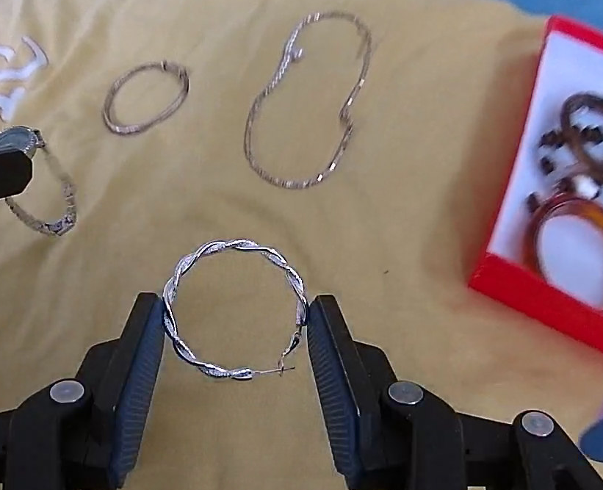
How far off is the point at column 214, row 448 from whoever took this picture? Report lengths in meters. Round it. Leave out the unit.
0.18
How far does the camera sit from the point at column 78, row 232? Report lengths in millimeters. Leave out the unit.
245
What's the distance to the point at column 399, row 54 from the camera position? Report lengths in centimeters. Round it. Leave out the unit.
29
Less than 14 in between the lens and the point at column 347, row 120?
yes
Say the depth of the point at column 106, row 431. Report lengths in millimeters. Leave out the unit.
71
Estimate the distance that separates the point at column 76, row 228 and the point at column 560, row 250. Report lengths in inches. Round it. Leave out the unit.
11
